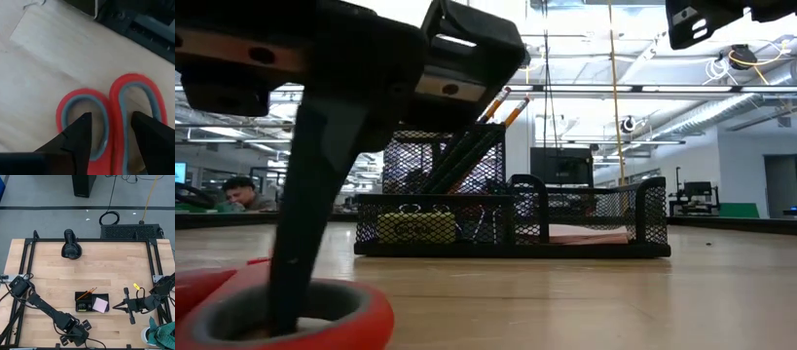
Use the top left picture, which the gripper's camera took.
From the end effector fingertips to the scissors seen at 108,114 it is 3 centimeters.
